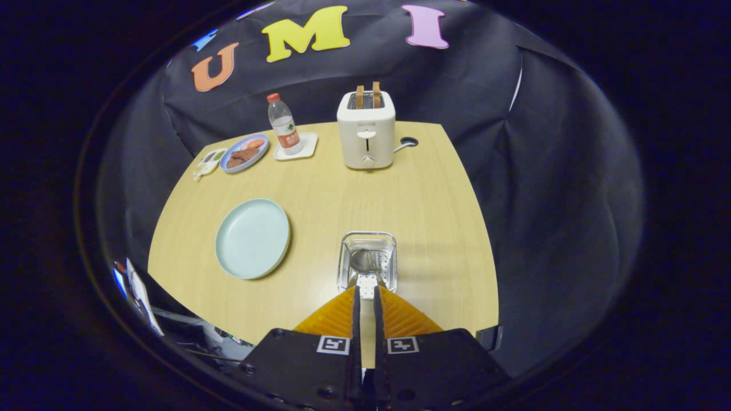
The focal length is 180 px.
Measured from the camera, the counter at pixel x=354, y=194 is 41.6 cm away.
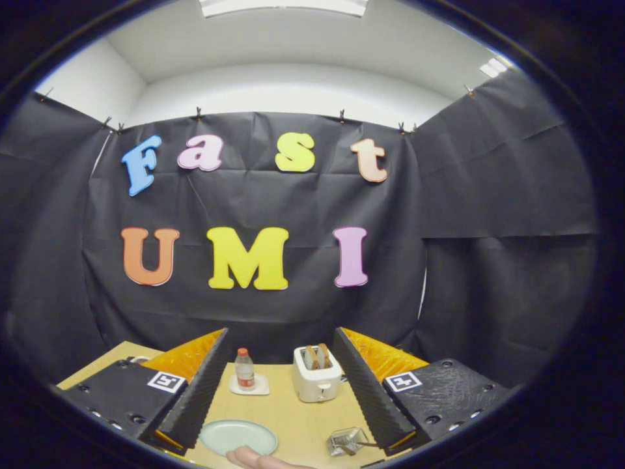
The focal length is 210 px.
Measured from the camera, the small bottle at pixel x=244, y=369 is 47.4 cm away.
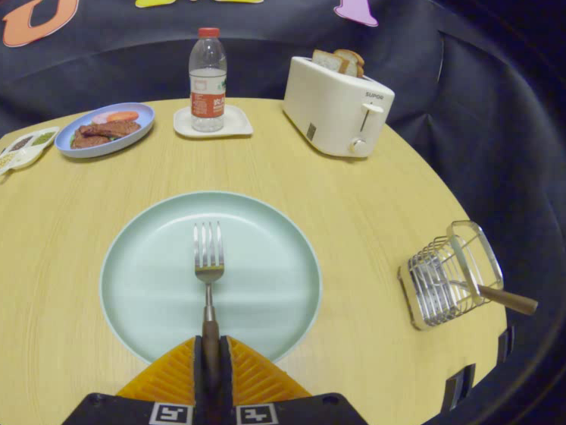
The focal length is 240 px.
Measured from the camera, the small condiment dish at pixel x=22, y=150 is 27.1 cm away.
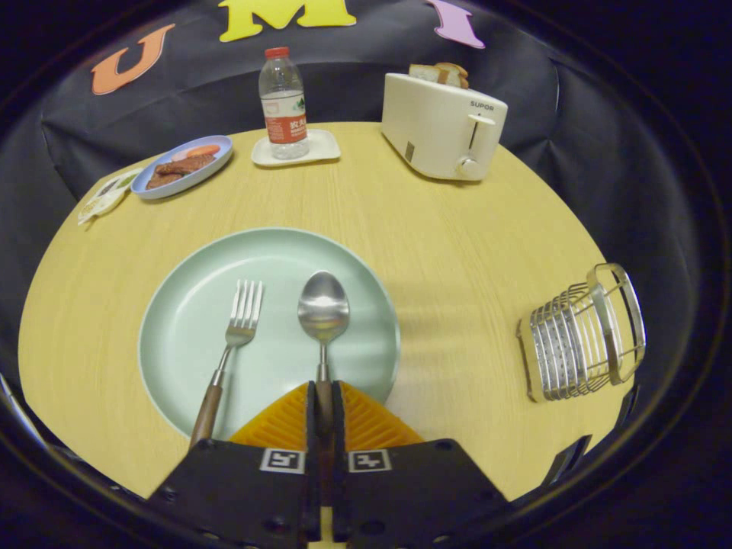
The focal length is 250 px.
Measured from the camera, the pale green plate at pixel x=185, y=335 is 15.9 cm away.
